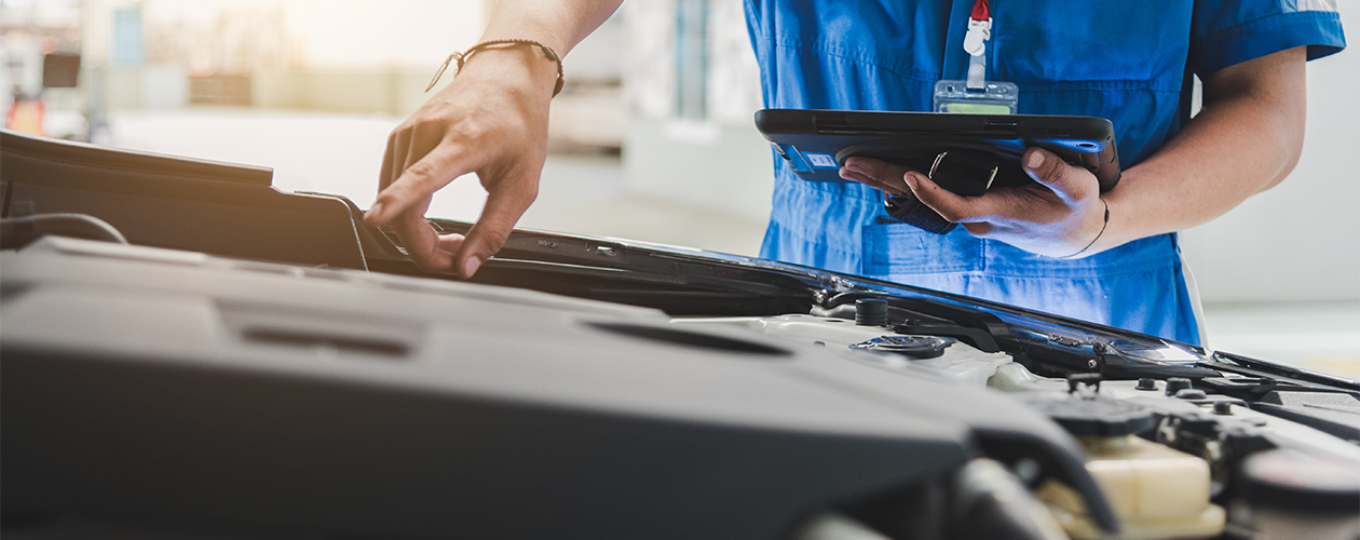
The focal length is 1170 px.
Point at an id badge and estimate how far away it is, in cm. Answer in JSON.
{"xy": [976, 97], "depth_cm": 93.4}
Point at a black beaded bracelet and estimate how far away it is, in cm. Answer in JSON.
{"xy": [498, 42], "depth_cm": 78.3}
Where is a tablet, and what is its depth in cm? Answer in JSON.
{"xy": [933, 139], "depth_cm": 73.7}
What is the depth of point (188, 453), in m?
0.398
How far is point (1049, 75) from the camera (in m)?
0.946
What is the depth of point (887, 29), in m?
0.982
